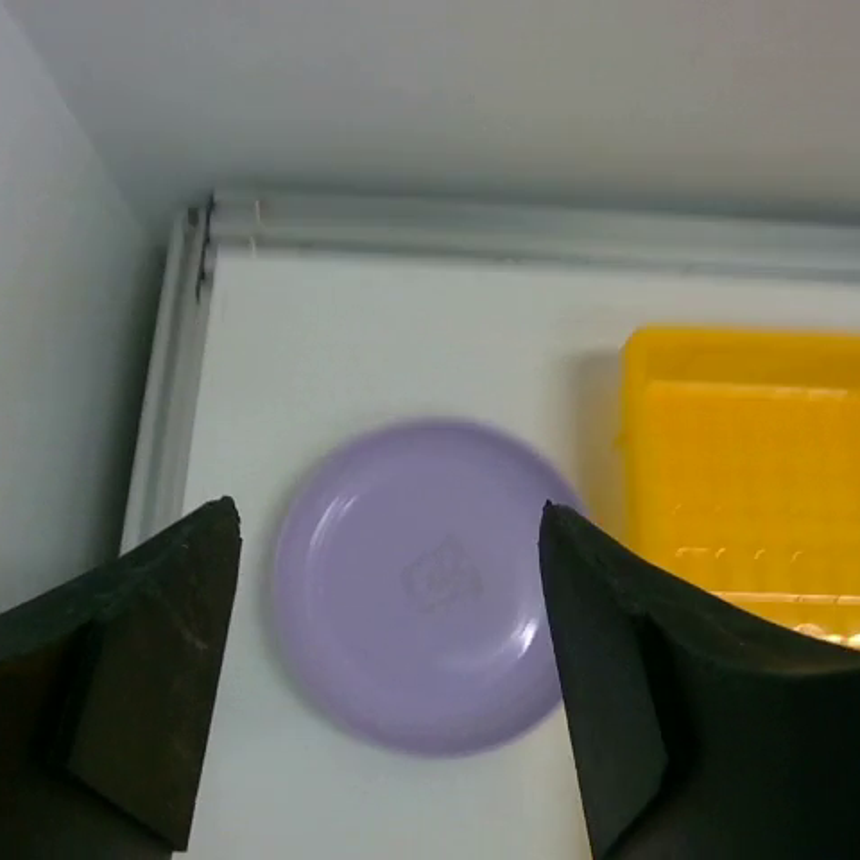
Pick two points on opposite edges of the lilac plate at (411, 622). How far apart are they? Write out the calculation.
Real size ~ 20.3 cm
Opposite edges: (406, 749), (436, 421)
Apparent size = sqrt((436 - 406)**2 + (749 - 421)**2) = 329 px
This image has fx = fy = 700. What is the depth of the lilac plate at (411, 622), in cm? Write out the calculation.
Distance from the camera = focal length * real size / apparent size = 700 * 20.3 / 329 = 43.2 cm
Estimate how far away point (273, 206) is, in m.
0.521
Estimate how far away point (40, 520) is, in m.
0.439
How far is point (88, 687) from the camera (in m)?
0.080
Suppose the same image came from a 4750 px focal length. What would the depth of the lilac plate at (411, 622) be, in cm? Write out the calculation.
Distance from the camera = focal length * real size / apparent size = 4750 * 20.3 / 329 = 293.1 cm
